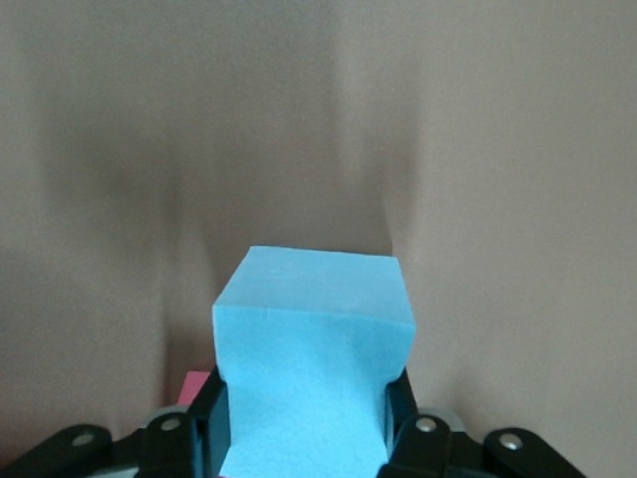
Query: Who is nearer to the camera, the point at column 322, row 158 or the point at column 333, row 476?
a: the point at column 333, row 476 b: the point at column 322, row 158
Result: a
Query: need distance the point at column 464, row 214 to the point at column 201, row 157
a: 18.4 cm b: 10.8 cm c: 53.3 cm d: 31.3 cm
Result: b
Query: distance from camera to the point at column 464, row 214?
a: 19.0 cm b: 33.6 cm
Result: a
Query: Looking at this photo, is the point at column 609, row 343 or the point at column 201, row 157 farther from where the picture was taken?
a: the point at column 201, row 157 b: the point at column 609, row 343
Result: b
